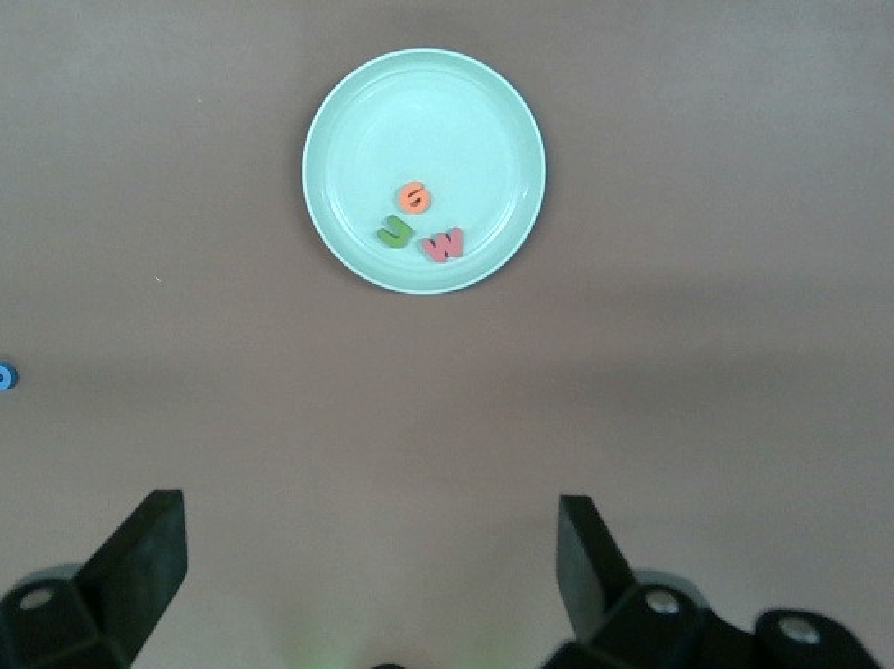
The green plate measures 20 centimetres across.
